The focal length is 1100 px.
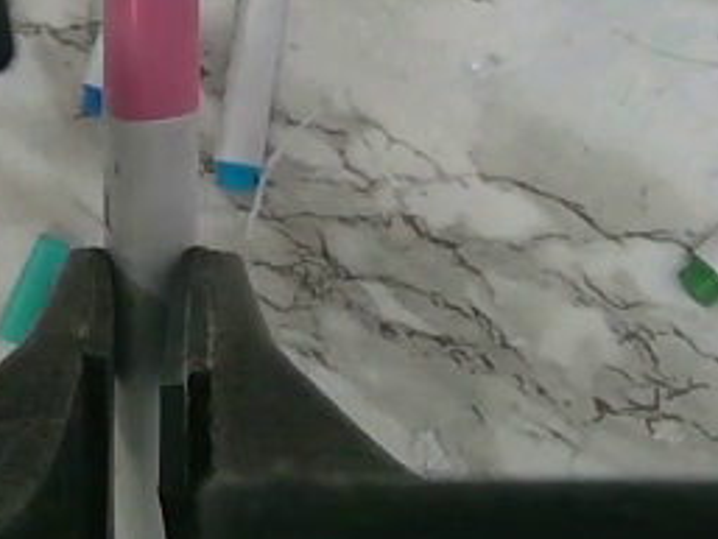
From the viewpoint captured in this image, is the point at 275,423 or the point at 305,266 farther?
the point at 305,266

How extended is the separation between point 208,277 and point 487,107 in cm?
17.1

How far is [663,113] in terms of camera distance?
0.909 feet

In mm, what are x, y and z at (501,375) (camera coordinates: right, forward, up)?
(34, 284, -25)

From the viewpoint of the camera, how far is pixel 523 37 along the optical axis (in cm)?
28.4

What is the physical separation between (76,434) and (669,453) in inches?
8.47

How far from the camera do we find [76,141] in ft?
1.002

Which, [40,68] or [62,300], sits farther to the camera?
[40,68]

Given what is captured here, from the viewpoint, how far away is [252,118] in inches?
11.44

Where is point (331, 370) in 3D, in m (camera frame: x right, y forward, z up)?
(-0.008, 0.292, -0.025)

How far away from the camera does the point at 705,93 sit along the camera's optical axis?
0.276 meters

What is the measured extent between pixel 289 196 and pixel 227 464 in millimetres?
218

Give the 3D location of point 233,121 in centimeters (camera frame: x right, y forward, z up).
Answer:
(-3.4, 29.2, 4.0)

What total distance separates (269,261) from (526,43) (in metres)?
0.087

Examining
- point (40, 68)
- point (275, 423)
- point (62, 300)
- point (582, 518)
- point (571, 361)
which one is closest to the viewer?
point (582, 518)

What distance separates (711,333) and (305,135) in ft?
0.361

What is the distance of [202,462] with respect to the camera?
3.21 inches

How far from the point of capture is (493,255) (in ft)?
0.934

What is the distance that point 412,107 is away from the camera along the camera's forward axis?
288 millimetres

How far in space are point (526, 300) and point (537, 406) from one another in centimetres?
2.6

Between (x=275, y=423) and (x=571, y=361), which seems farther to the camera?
(x=571, y=361)

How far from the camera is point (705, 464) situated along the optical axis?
27.6 cm

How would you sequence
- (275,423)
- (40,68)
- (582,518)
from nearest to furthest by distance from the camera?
(582,518)
(275,423)
(40,68)
